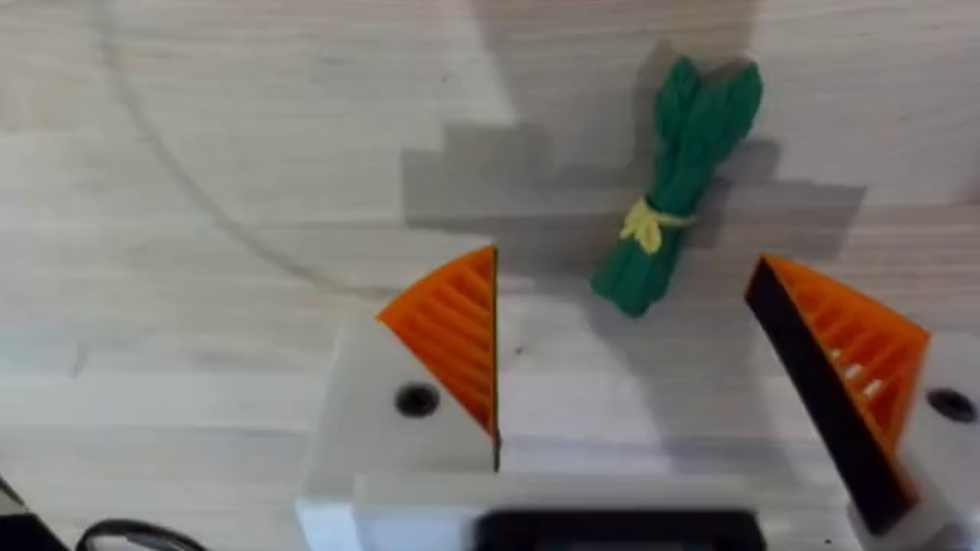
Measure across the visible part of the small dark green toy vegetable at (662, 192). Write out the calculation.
Actual size ≈ 9.4 cm
Edge pixels: (609, 299), (722, 74)
Size in pixels = √((722 - 609)² + (299 - 74)²) = 252 px
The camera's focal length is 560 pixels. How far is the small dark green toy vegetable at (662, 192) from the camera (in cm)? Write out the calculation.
Distance = focal length × actual size / size in pixels = 560 × 9.4 / 252 = 20.9 cm
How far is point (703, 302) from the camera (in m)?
0.248
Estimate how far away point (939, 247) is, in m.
0.225
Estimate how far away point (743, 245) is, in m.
0.233
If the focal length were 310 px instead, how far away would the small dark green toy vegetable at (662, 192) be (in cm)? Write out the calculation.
Distance = focal length × actual size / size in pixels = 310 × 9.4 / 252 = 11.6 cm
